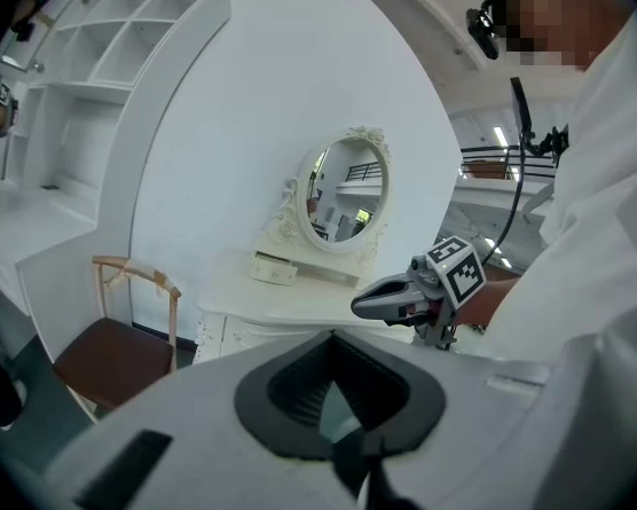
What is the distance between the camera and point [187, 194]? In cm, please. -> 71.7 centimeters
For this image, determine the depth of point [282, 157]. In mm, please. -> 788 millimeters
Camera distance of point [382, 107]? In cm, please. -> 81.9 centimeters
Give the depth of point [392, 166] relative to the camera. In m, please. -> 0.956 meters
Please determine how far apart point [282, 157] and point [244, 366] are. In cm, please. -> 91.0 centimeters
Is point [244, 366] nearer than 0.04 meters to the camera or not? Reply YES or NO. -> NO
